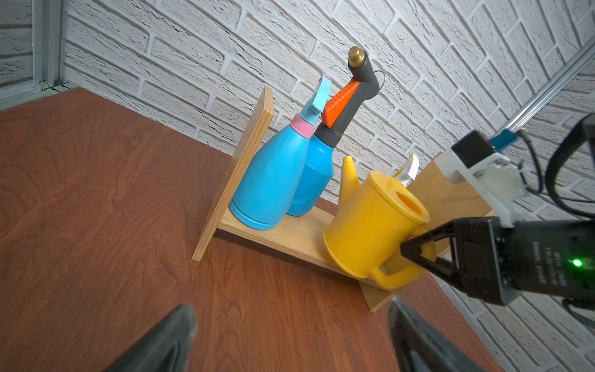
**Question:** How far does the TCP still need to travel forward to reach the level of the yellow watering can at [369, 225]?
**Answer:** 16.9 cm

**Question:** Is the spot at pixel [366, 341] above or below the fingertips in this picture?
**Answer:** below

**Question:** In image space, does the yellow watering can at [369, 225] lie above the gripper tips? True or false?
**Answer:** true

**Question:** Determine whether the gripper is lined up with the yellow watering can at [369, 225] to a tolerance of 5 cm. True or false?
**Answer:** false

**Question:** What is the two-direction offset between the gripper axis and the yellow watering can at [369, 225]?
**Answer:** 10.3 cm right / 7.6 cm down

